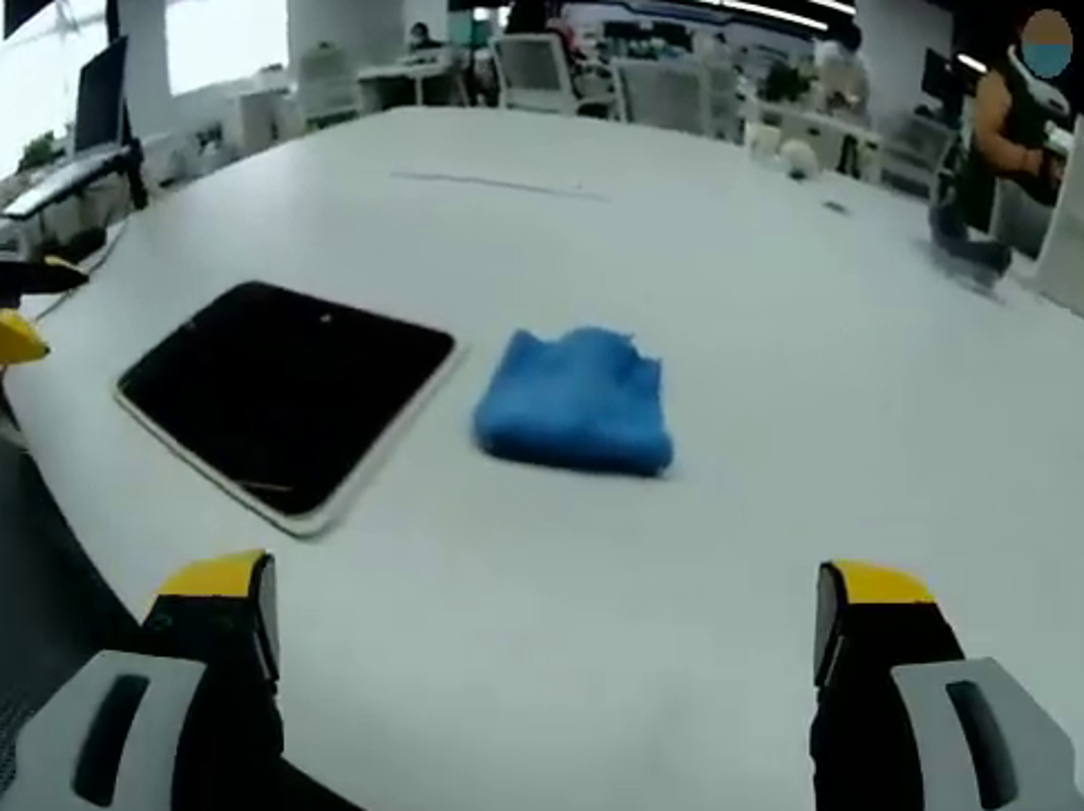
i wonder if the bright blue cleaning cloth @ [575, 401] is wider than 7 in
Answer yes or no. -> no
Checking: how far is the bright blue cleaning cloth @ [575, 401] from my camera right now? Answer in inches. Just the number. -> 9.2
